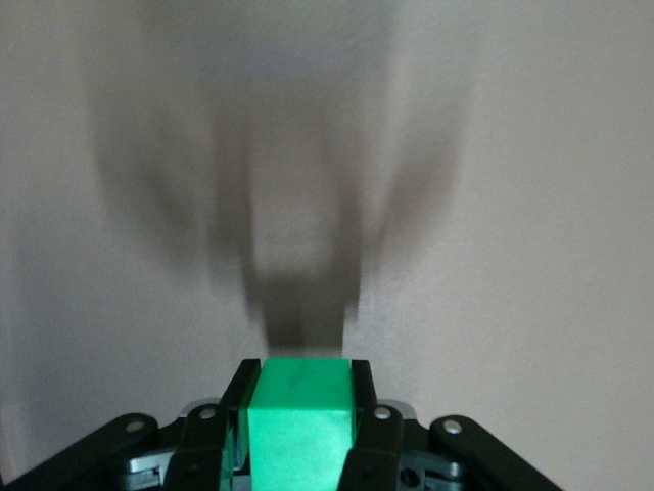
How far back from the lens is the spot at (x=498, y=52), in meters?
~0.14m
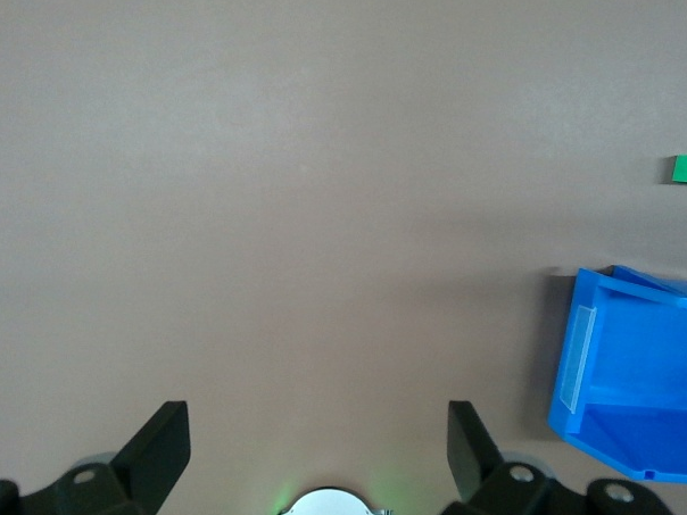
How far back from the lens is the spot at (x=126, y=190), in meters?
~0.63m
